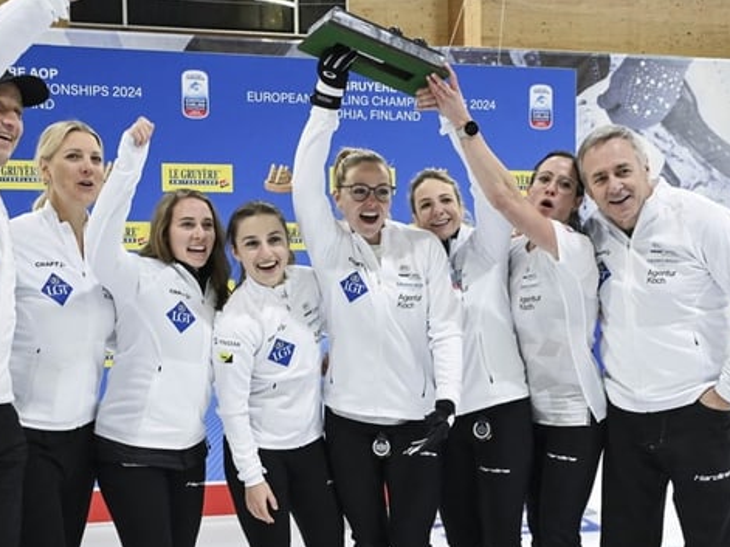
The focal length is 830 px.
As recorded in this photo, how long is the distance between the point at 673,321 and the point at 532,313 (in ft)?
1.70

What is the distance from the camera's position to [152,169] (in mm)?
6082

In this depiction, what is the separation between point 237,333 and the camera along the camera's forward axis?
2.97 m

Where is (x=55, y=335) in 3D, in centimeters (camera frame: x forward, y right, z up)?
(280, -105, -21)

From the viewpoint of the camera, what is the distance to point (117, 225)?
2.83 meters

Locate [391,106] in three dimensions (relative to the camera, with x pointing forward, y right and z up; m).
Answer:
(6.52, 0.21, 1.31)

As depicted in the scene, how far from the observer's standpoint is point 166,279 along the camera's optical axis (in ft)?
9.94

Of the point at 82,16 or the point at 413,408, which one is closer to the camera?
the point at 413,408

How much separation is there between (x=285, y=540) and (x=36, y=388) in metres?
1.01

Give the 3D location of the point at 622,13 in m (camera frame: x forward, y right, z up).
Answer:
(11.09, 3.40, 3.44)

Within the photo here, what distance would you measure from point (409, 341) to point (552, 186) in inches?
35.2

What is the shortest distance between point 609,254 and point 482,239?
0.49 m

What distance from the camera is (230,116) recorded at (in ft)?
20.4

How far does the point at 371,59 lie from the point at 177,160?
3.50 m

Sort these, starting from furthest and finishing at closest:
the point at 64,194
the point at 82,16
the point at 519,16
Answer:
1. the point at 519,16
2. the point at 82,16
3. the point at 64,194

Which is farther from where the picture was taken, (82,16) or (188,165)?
(82,16)

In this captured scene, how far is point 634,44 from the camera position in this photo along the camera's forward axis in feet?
36.4

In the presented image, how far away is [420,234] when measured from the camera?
3285 millimetres

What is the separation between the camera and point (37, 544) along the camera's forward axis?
105 inches

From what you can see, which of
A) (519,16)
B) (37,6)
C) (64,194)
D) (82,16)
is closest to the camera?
(37,6)

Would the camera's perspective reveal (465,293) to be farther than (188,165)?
No

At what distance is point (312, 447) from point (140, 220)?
352cm

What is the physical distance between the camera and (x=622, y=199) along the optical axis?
3075 mm
